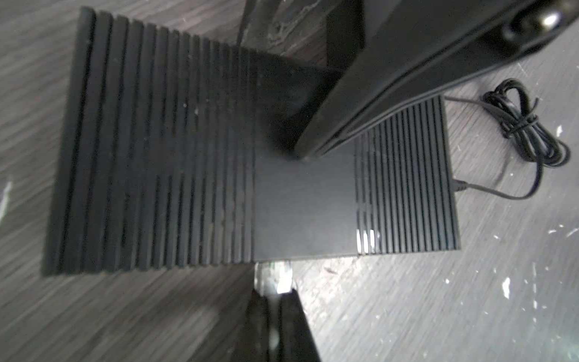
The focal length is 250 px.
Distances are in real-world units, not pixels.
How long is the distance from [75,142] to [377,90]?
3.14 inches

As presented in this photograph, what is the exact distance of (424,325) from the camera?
0.449 feet

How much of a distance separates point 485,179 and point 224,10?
0.179 m

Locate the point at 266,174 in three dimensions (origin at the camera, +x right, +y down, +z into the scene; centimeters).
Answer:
(-0.8, -0.2, 8.4)

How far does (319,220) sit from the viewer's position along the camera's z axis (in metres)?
0.090

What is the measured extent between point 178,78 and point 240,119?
0.91 inches

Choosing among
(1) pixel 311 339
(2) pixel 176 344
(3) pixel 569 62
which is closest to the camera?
(1) pixel 311 339

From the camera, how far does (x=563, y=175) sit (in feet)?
0.689

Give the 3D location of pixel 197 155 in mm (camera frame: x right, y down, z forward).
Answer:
(-28, -7, 75)

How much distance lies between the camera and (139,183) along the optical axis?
67mm

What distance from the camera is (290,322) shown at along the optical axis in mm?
74

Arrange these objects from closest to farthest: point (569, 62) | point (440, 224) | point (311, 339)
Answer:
1. point (311, 339)
2. point (440, 224)
3. point (569, 62)

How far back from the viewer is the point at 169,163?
0.237 feet

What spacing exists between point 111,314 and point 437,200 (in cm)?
12.8

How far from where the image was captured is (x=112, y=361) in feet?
0.265

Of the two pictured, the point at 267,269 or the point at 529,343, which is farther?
the point at 529,343

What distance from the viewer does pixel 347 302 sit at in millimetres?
119

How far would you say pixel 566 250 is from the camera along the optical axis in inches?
7.79

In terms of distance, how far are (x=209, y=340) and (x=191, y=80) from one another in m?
0.086

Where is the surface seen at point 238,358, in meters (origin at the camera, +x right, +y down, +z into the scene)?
(-0.014, 0.043, 0.069)

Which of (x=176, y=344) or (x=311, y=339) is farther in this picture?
(x=176, y=344)

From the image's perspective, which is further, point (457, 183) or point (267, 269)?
point (457, 183)

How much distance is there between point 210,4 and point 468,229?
179mm
